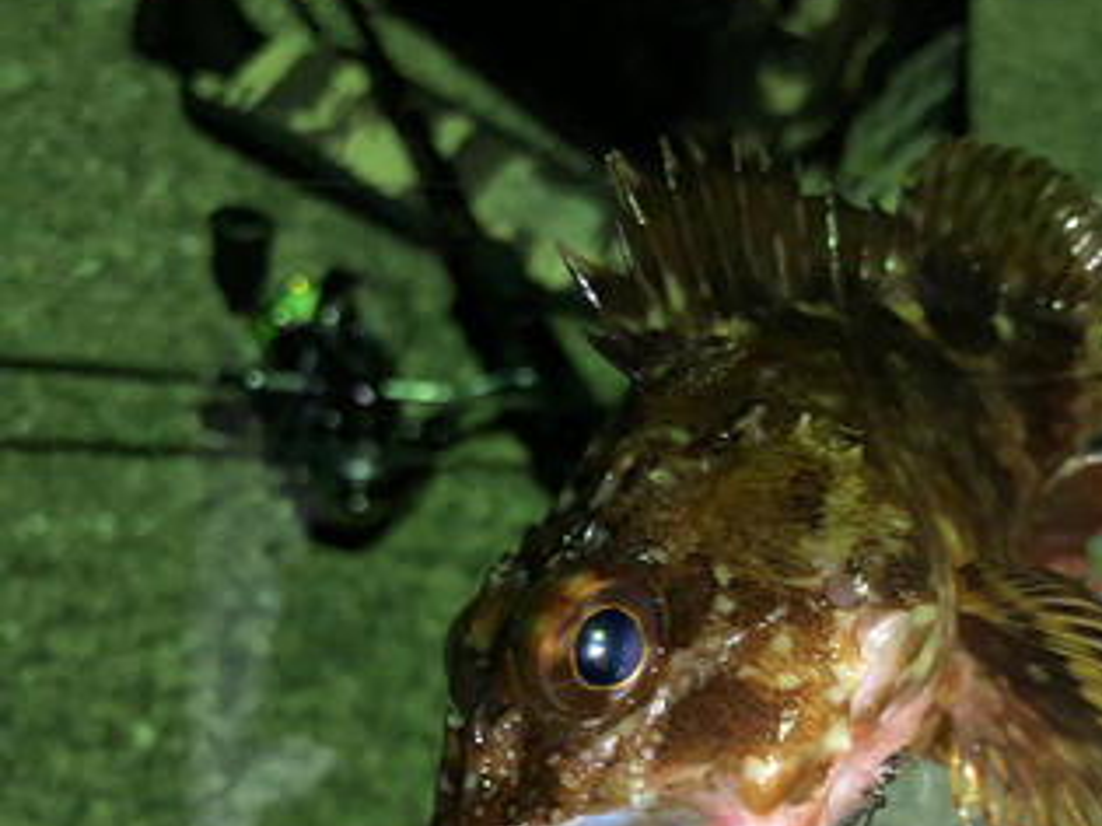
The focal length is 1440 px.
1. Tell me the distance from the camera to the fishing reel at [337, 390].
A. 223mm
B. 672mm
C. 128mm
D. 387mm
D
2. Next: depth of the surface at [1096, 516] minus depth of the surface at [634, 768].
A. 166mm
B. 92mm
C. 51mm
B
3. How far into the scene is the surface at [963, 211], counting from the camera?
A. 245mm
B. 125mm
A
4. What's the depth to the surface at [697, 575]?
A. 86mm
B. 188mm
B
